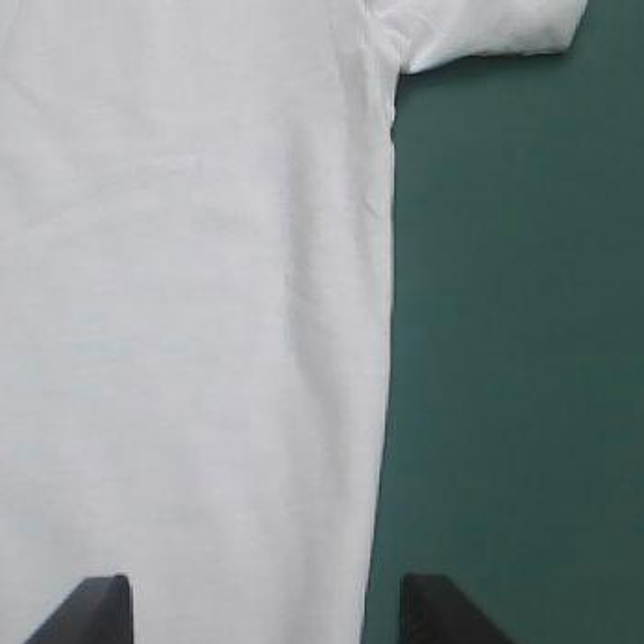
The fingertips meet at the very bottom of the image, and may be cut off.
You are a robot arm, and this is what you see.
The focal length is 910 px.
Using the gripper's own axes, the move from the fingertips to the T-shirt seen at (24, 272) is 8cm left, 0cm up and 20cm forward.
